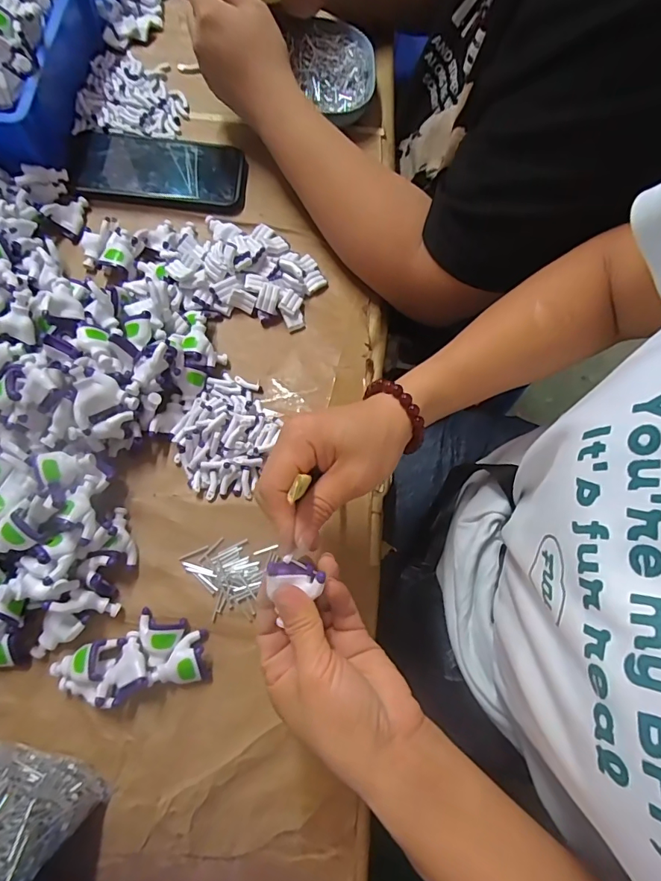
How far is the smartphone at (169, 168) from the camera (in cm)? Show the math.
Edges: (69, 160), (247, 181)
Physical span across the view ≈ 17.9 cm
Span in pixels = sqrt((247 - 69)^2 + (181 - 160)^2) = 179 px
Focal length ≈ 460 px
Depth = focal length * physical span / span in pixels = 460 * 17.9 / 179 = 46.0 cm
